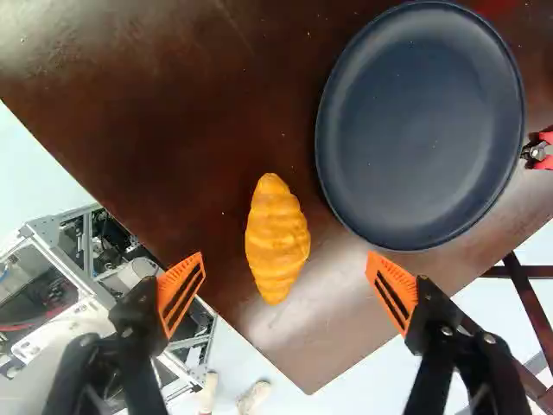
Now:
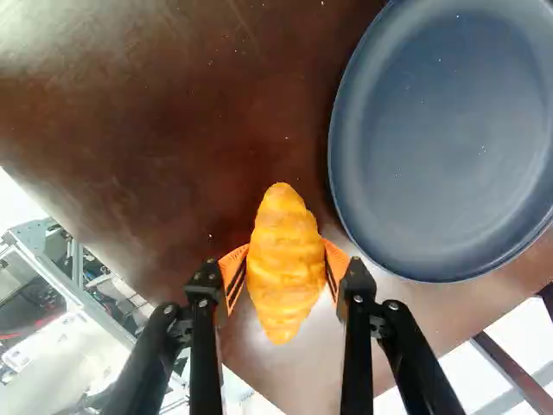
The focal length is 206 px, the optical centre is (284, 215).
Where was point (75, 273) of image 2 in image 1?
[86, 265]
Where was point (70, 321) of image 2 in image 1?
[82, 309]
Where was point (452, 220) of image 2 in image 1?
[415, 200]
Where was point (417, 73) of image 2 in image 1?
[381, 84]
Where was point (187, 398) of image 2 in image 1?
[191, 383]
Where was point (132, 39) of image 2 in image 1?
[165, 59]
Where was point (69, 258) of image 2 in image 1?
[80, 251]
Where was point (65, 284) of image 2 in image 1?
[77, 274]
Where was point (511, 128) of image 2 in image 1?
[458, 125]
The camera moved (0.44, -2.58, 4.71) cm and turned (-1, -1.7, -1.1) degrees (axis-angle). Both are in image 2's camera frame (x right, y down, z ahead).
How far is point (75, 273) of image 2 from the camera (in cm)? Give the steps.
Match in image 1: (86, 265)
Lens distortion: too large to triangulate
Estimated depth ≈ 41.5 cm
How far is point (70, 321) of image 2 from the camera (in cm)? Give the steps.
Match in image 1: (82, 309)
Lens distortion: too large to triangulate
Estimated depth ≈ 39.9 cm
